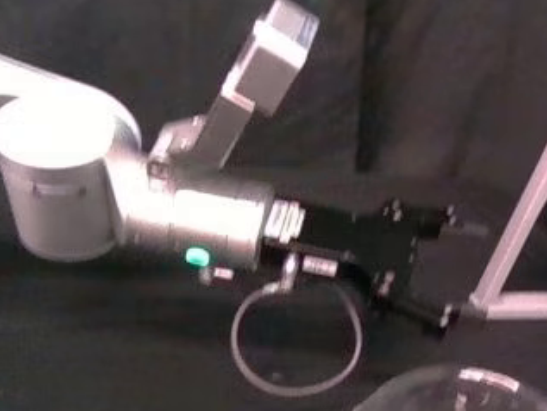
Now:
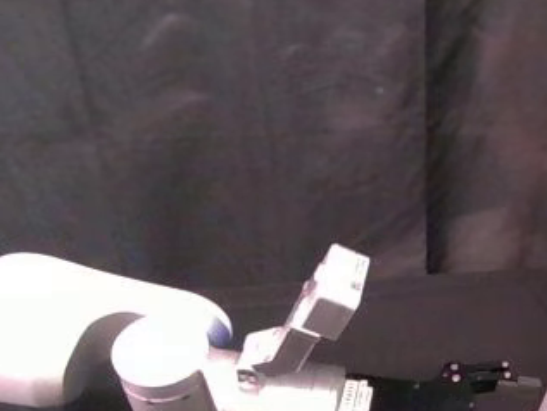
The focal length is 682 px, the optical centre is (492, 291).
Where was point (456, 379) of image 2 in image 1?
[397, 218]
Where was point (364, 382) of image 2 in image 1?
[296, 204]
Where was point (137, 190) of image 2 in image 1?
[29, 33]
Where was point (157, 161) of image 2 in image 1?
[56, 0]
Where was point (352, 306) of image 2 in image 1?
[296, 64]
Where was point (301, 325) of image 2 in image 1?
[232, 90]
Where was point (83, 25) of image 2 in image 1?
out of view
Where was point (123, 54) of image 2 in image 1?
out of view
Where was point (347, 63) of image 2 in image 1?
out of view
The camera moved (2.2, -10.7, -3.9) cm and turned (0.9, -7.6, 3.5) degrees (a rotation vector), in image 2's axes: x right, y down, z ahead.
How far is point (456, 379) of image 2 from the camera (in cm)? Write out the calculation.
In image 1: (397, 218)
Lens distortion: small
Without the rotation = (397, 218) rotated by (-0.9, 7.6, -3.5) degrees = (484, 233)
Parallax in y = 233 - 379 = -146 px
Pixels from centre = 233 - 291 = -58 px
Depth = (focal length * move down - pixels from centre * move ahead) / parallax = (682 * (-10.7) - (-58) * (-3.9)) / (-146) = (-7297.4 - 226.2) / (-146) = -7523.6 / (-146) = 51.5 cm
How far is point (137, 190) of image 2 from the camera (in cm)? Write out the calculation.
In image 1: (29, 33)
Lens distortion: too large to triangulate
Depth by eye ≈ 78.1 cm
